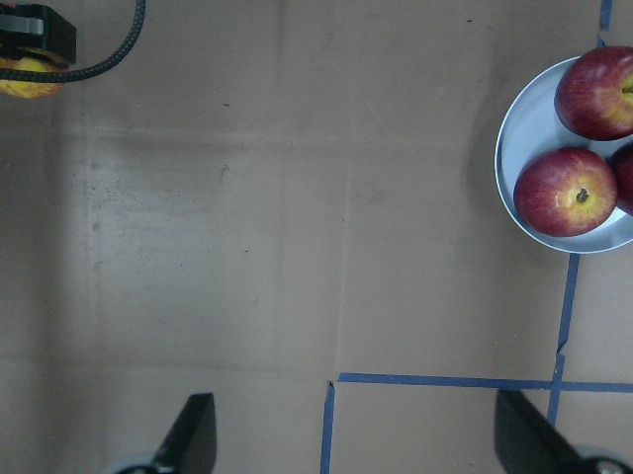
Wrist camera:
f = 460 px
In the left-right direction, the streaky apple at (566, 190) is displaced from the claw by 7.6 inches right.
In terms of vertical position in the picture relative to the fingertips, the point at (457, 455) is further down.
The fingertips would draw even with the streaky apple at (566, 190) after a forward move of 9.0 inches.
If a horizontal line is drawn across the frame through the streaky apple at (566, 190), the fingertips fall below it.
